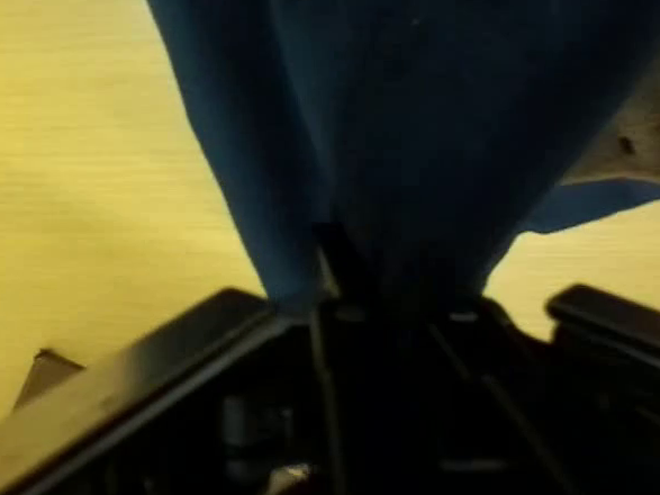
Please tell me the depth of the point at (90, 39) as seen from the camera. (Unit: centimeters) 35
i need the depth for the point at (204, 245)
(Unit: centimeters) 43
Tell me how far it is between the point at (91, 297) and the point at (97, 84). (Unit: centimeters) 15
